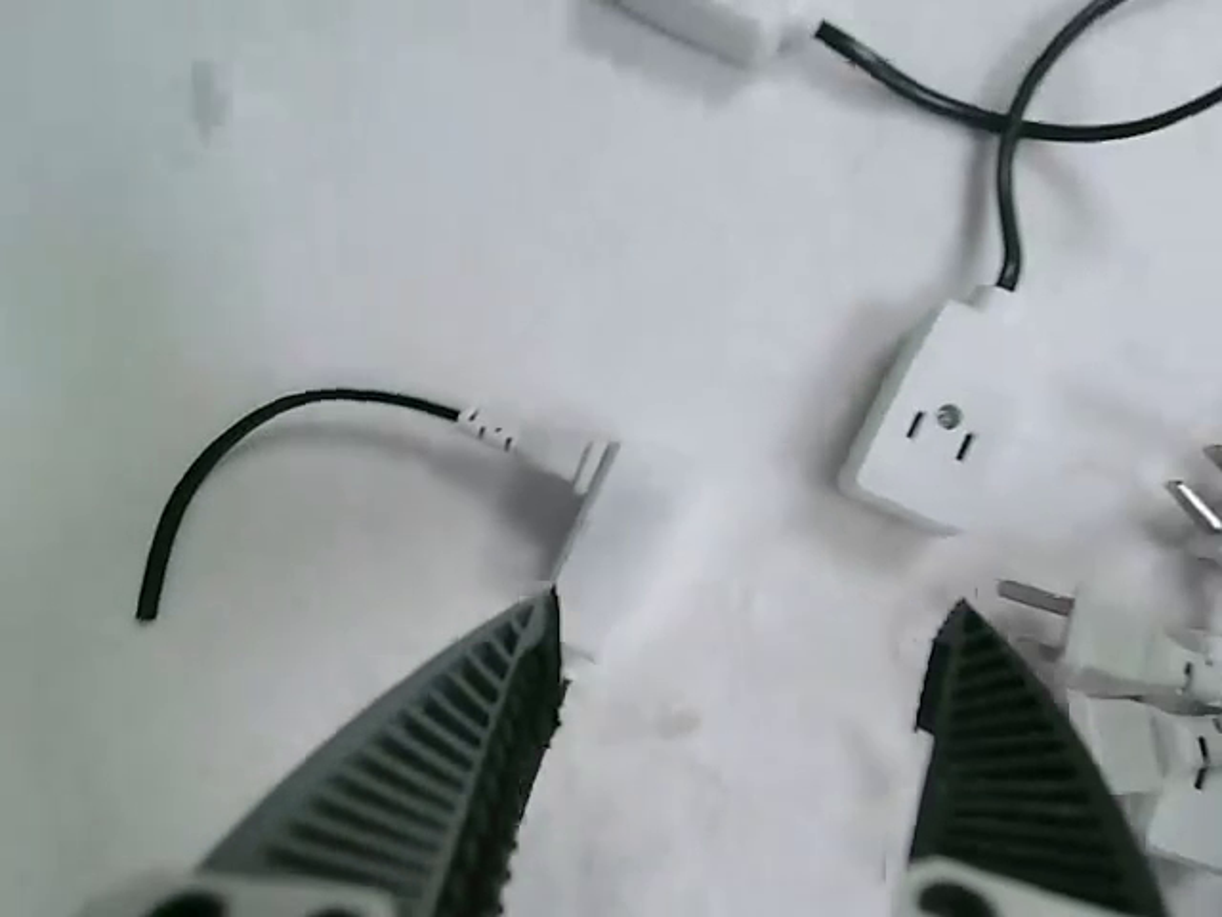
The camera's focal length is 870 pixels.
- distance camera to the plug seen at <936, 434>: 0.190 meters
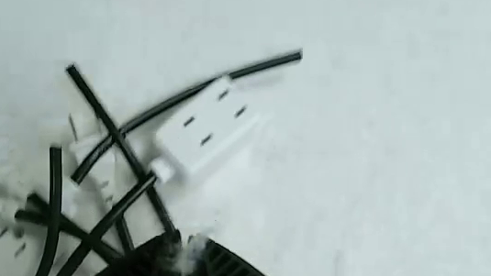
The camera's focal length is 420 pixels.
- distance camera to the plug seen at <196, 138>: 0.194 meters
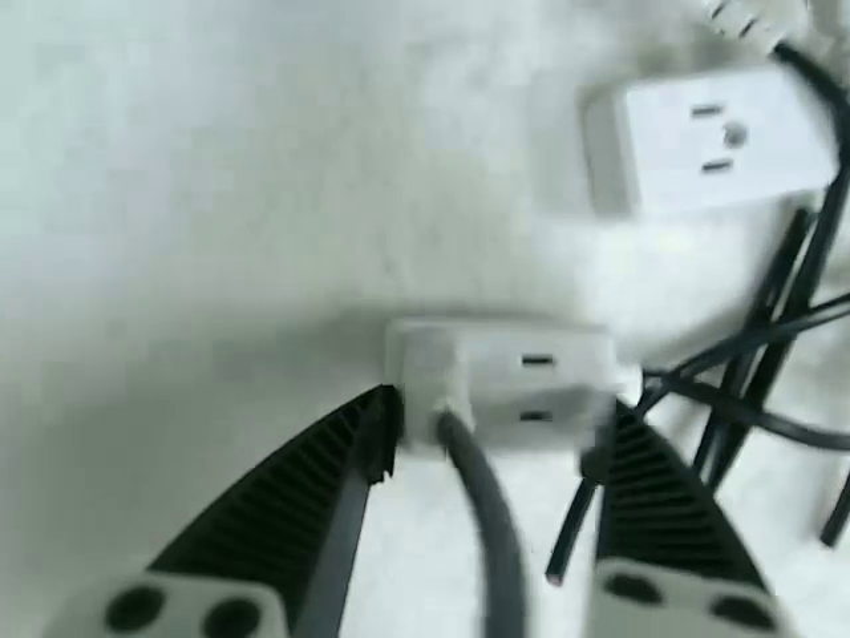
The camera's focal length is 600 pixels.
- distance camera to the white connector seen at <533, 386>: 0.133 meters
